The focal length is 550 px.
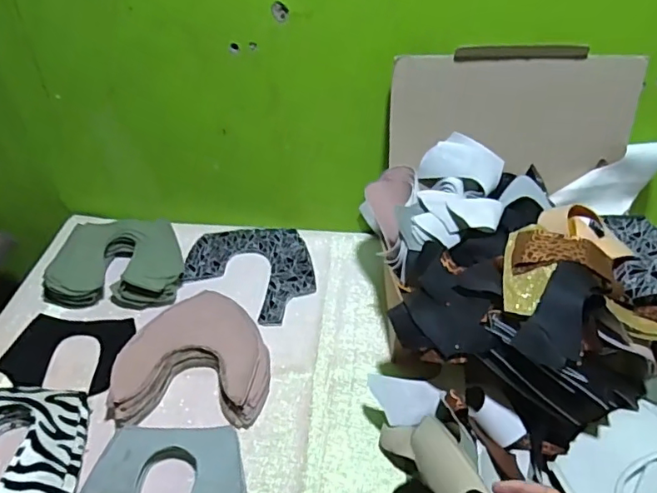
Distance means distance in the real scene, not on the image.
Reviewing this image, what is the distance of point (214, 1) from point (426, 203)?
35.0 cm

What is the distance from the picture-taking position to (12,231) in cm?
90.0

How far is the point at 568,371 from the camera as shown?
0.519 meters

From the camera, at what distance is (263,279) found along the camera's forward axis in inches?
31.11

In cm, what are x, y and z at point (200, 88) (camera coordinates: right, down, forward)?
(-16.8, -20.7, 73.7)

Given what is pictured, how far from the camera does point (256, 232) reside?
85.5 cm

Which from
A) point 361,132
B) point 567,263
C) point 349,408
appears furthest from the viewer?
point 361,132

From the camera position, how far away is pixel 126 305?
0.758 metres

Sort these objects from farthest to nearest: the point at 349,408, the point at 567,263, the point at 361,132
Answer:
1. the point at 361,132
2. the point at 349,408
3. the point at 567,263

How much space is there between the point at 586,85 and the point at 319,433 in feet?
1.731

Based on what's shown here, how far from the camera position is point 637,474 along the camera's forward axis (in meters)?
0.516

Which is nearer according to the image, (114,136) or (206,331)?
(206,331)

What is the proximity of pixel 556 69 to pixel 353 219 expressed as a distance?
1.153ft

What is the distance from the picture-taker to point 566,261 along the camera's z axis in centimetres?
56.9

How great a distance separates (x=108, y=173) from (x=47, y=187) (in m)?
0.114

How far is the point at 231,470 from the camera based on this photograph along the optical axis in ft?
1.854

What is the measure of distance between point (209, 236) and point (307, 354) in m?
0.263

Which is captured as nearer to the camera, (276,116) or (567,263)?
(567,263)

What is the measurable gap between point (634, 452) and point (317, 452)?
32.4cm

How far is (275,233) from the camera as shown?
0.852 m

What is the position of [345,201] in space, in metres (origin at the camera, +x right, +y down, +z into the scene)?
(0.026, -0.067, 0.835)

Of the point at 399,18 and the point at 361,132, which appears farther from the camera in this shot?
the point at 361,132

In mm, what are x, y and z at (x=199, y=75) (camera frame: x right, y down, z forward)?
(-166, -221, 725)
